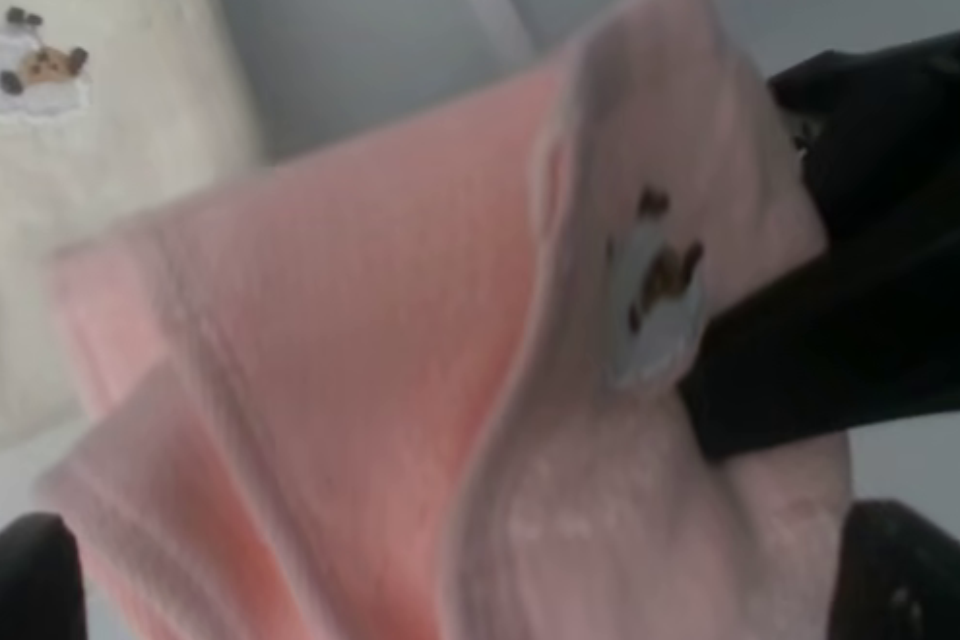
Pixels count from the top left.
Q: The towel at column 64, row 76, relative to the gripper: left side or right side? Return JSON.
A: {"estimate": "left"}
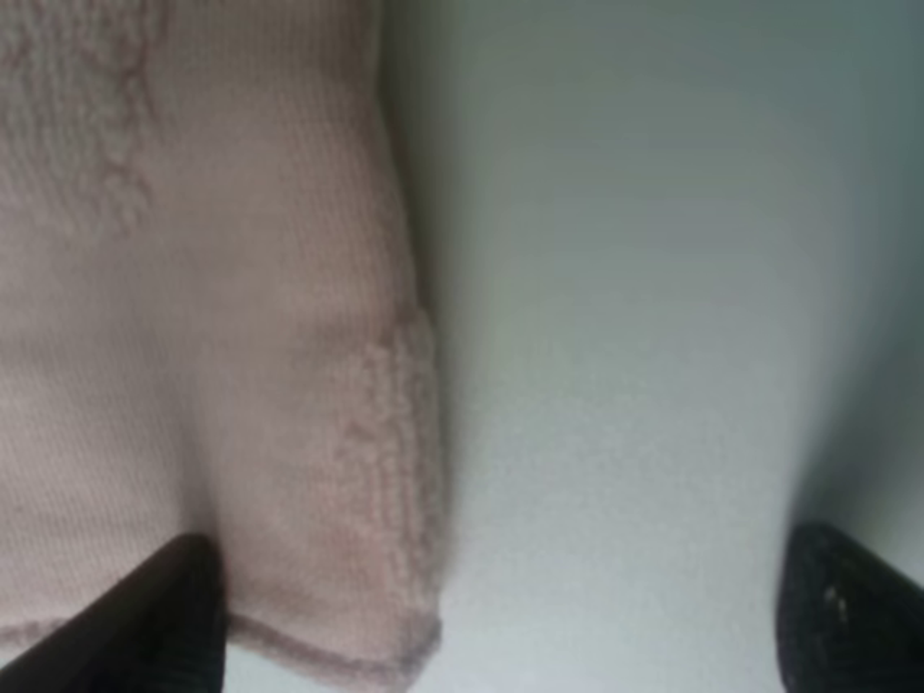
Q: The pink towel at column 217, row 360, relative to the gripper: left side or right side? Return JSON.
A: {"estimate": "left"}
